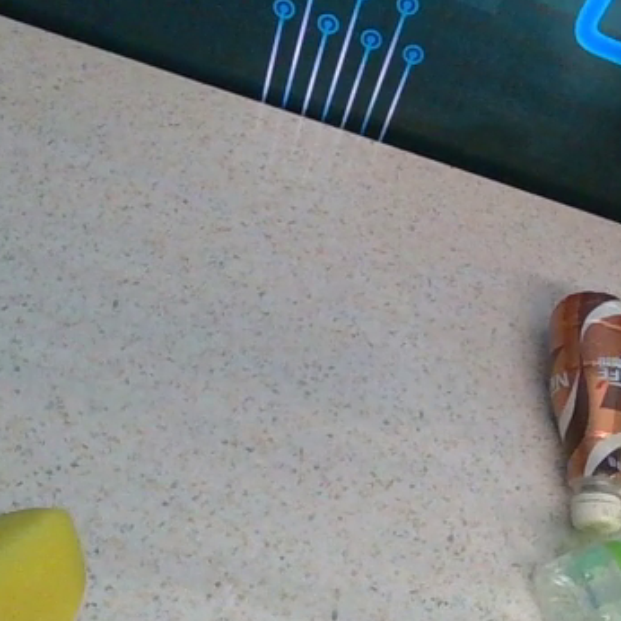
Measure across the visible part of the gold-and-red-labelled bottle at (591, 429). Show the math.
Physical size: about 16.3 cm
Edges: (591, 293), (591, 528)
Size in pixels = 528 - 293 = 235 px
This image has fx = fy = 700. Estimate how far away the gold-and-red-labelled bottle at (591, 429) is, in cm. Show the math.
Distance = focal length * physical size / size in pixels = 700 * 16.3 / 235 = 48.6 cm
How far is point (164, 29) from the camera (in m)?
0.579
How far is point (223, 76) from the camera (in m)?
0.608
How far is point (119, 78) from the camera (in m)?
0.570
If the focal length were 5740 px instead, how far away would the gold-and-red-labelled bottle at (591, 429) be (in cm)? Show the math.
Distance = focal length * physical size / size in pixels = 5740 * 16.3 / 235 = 398.1 cm
